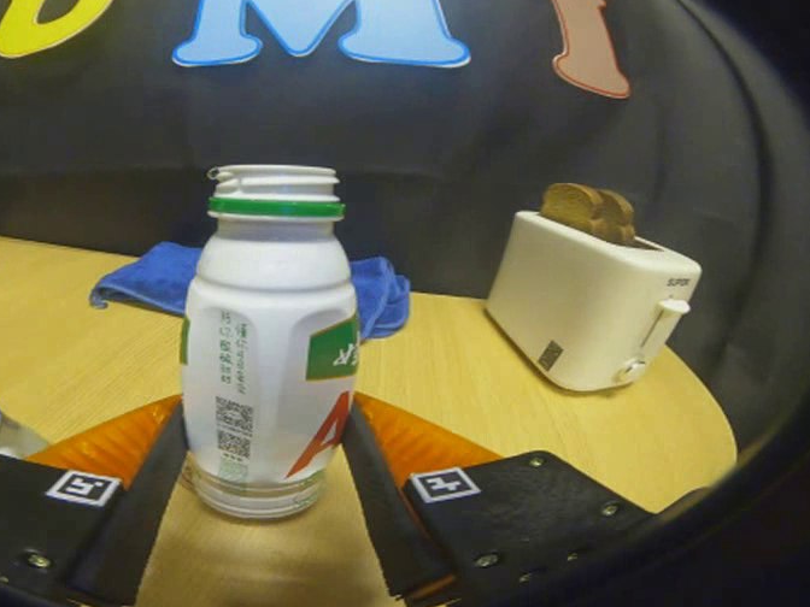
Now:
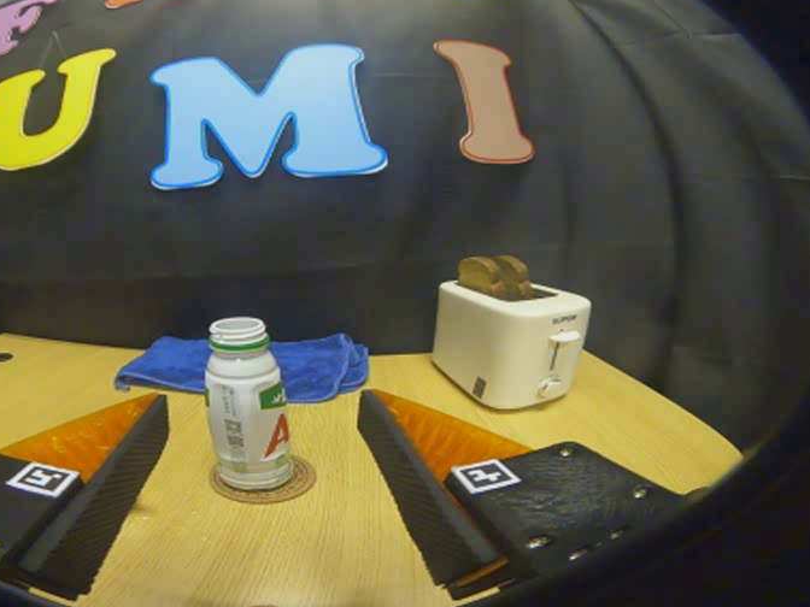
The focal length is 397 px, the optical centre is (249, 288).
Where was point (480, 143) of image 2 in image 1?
[574, 66]
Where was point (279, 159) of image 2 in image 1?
[333, 40]
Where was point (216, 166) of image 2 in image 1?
[254, 43]
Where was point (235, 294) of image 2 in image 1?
hidden
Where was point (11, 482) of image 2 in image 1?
on the gripper
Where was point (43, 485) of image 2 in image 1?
on the gripper
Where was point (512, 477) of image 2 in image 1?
on the gripper
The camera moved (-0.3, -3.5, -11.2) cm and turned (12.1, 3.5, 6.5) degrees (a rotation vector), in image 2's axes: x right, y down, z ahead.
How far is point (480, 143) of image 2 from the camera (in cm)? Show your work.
In image 1: (574, 66)
Lens distortion: too large to triangulate
Estimated depth ≈ 49.5 cm
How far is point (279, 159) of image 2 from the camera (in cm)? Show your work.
In image 1: (333, 40)
Lens distortion: too large to triangulate
Estimated depth ≈ 55.5 cm
